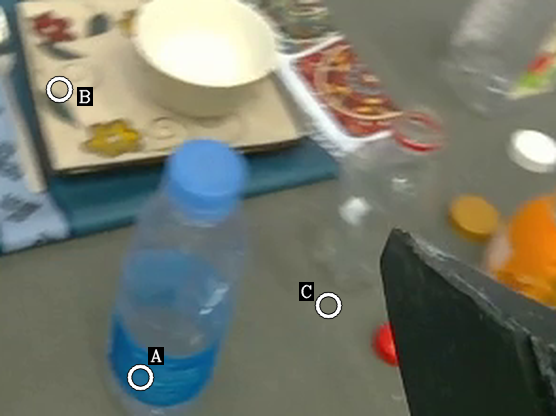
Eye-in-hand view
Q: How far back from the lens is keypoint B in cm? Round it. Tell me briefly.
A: About 59 centimetres.
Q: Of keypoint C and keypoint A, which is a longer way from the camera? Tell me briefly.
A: Probably keypoint C.
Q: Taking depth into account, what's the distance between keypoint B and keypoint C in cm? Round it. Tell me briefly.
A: Approximately 27 centimetres.
